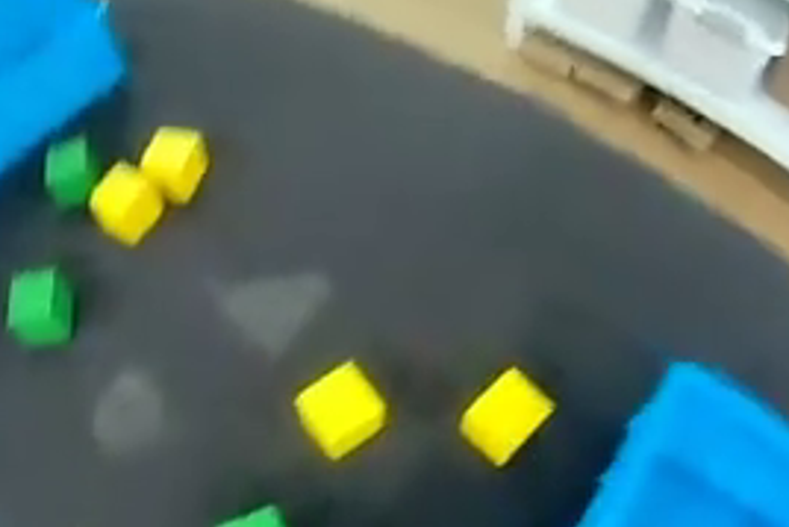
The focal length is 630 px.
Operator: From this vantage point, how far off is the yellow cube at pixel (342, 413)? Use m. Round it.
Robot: 0.29 meters
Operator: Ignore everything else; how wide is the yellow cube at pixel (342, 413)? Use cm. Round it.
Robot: 4 centimeters
